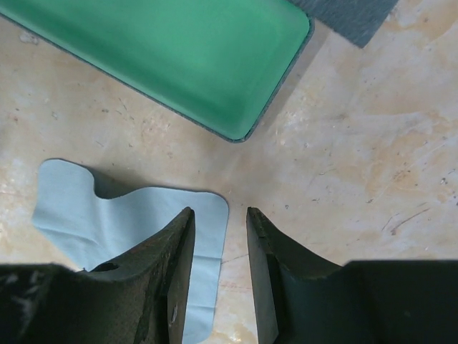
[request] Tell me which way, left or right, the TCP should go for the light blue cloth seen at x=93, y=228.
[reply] Left
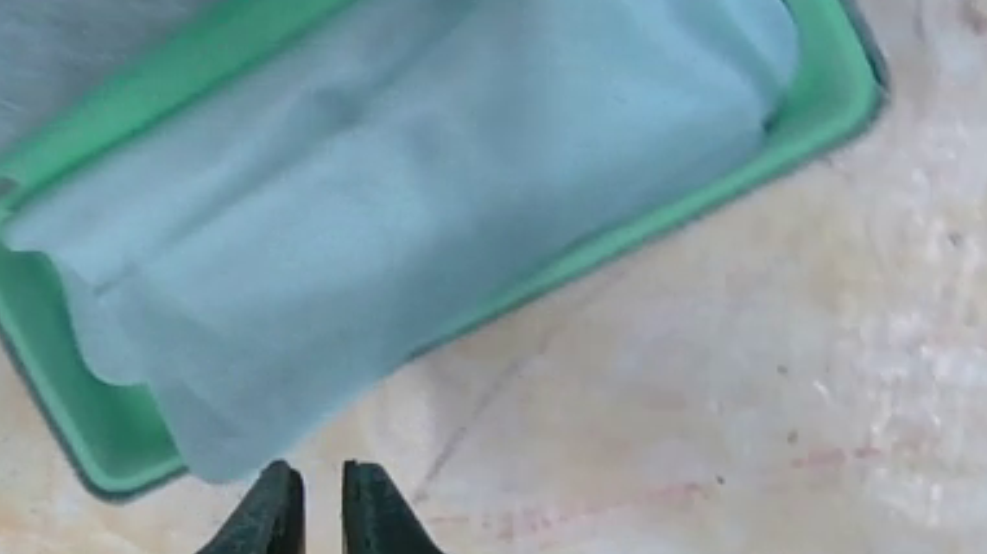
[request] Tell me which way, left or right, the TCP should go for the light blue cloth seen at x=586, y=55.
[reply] Right
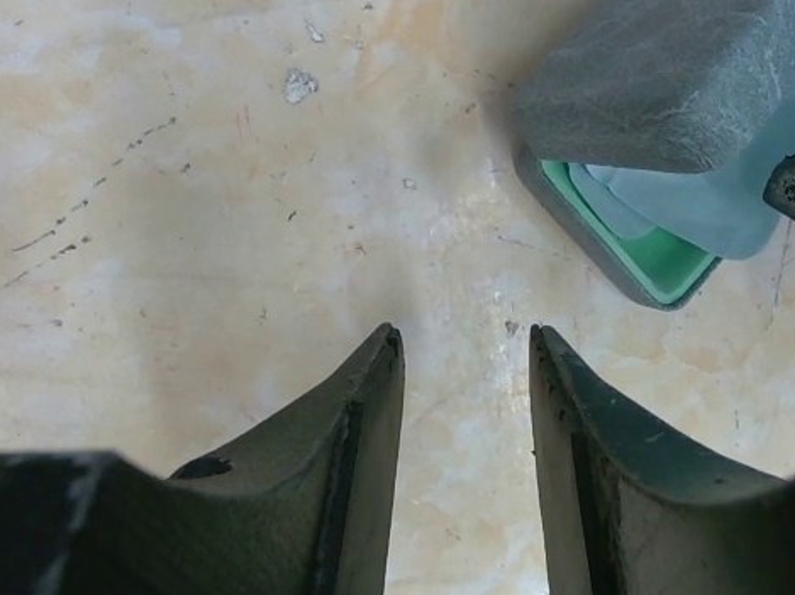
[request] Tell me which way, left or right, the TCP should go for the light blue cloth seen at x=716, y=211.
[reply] Right
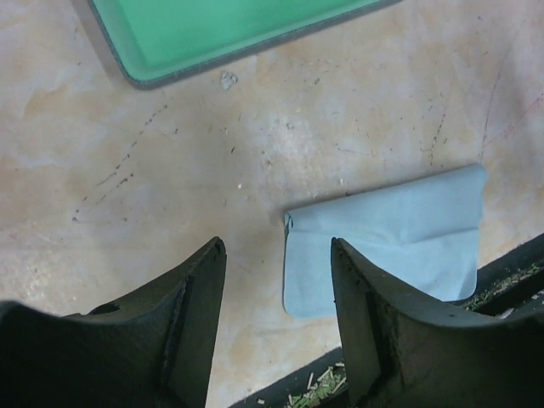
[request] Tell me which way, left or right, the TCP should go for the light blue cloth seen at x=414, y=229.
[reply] Right
